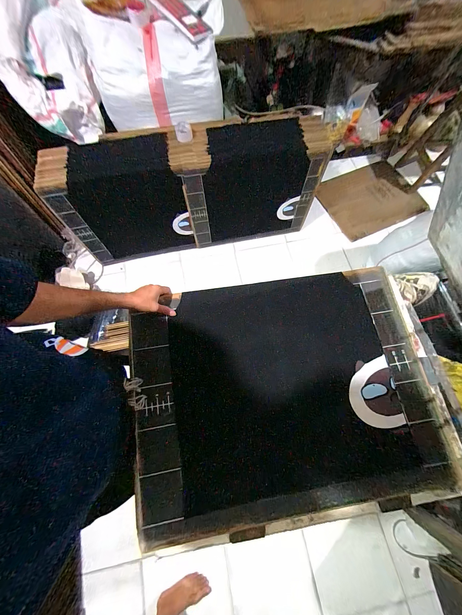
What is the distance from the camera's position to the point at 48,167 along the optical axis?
104.7 centimetres

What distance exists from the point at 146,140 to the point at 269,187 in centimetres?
71.7

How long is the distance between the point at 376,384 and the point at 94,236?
1.595 meters

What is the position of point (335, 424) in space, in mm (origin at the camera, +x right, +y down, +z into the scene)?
(278, 309, 566)

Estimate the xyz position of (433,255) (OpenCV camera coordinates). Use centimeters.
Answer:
(111.2, -28.7, 117.5)

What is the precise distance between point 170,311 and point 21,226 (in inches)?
56.06

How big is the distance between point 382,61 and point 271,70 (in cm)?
64.6

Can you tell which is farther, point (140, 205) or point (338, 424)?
point (140, 205)

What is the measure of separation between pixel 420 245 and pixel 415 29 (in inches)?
43.23

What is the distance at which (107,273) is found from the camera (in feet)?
5.146

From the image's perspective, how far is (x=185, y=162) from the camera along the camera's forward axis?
3.694 feet

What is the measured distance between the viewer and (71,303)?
0.451 meters

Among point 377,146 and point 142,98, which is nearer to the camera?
point 142,98

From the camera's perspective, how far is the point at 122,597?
3.306 ft

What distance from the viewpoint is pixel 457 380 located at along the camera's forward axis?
2.225ft

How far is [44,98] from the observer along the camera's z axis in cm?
107.1

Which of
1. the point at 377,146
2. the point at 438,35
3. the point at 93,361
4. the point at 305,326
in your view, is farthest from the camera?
the point at 377,146

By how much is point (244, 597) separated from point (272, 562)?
0.191 meters

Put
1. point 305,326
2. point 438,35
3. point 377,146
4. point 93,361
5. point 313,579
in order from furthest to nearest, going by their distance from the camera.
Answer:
point 377,146, point 438,35, point 313,579, point 305,326, point 93,361

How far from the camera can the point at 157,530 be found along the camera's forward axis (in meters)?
0.483

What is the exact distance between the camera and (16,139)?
3.576 ft

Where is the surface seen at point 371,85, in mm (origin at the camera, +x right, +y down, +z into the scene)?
(936, -1483, 1427)
